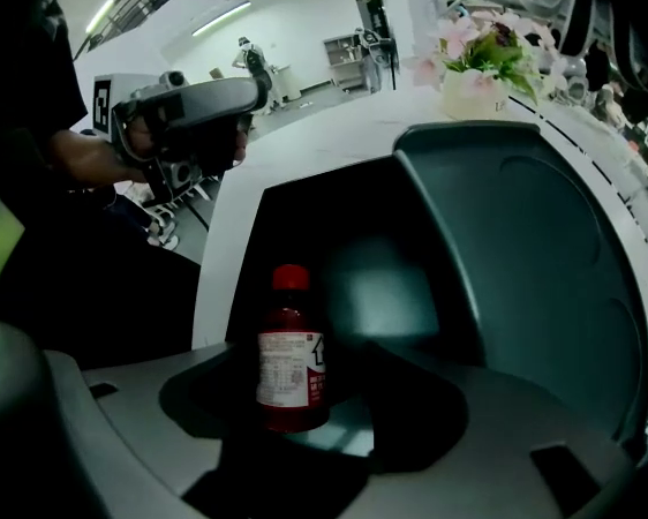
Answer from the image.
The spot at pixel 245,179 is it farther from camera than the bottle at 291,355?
Yes

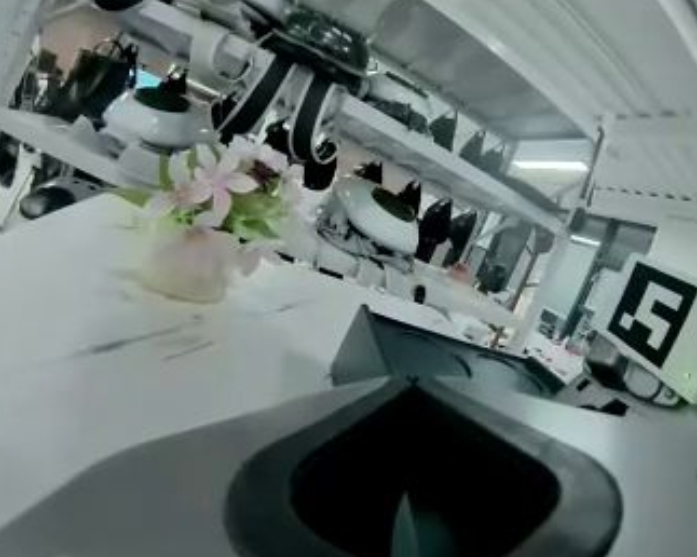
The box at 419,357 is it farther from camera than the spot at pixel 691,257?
No

